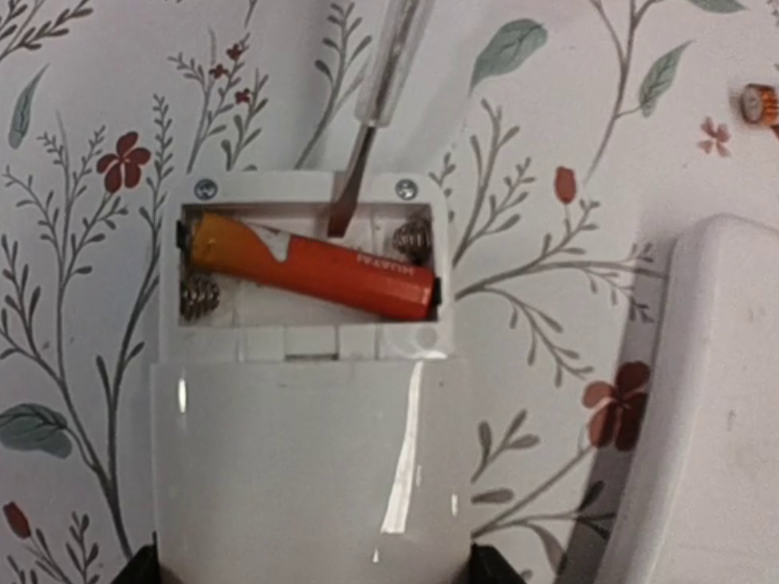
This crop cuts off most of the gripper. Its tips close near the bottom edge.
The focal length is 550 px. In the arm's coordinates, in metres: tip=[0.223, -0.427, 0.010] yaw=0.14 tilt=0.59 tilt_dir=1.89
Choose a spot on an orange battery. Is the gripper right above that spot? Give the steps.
Orange battery: pixel (226, 245)
Spot straight below the gripper: (317, 574)
Gap right in the image ≈ -0.014 m
Gap up in the image ≈ 0.061 m
Image right, in the arm's axes = (cos(yaw), sin(yaw)) = (cos(0.14), sin(0.14)) = (0.990, 0.140)
Image up, in the arm's axes = (-sin(yaw), cos(yaw)) = (-0.140, 0.990)
Move = gap right · image right + gap up · image up = -0.014 · (0.990, 0.140) + 0.061 · (-0.140, 0.990) = (-0.022, 0.058) m
Target = tip + move = (0.223, -0.427) + (-0.022, 0.058) = (0.201, -0.369) m
Distance to move = √((-0.022)² + 0.058²) = 0.062 m
Lined up (within 0.02 m)? 0.062 ≥ 0.02, so no
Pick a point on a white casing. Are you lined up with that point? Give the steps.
White casing: pixel (314, 426)
Spot straight below the gripper: (317, 574)
Gap right in the image ≈ 0.001 m
Gap up in the image ≈ 0.030 m
Image right, in the arm's axes = (cos(yaw), sin(yaw)) = (cos(0.14), sin(0.14)) = (0.990, 0.140)
Image up, in the arm's axes = (-sin(yaw), cos(yaw)) = (-0.140, 0.990)
Move = gap right · image right + gap up · image up = 0.001 · (0.990, 0.140) + 0.030 · (-0.140, 0.990) = (-0.003, 0.030) m
Target = tip + move = (0.223, -0.427) + (-0.003, 0.030) = (0.220, -0.397) m
Distance to move = √((-0.003)² + 0.030²) = 0.030 m
Lined up (within 0.02 m)? 0.030 ≥ 0.02, so no
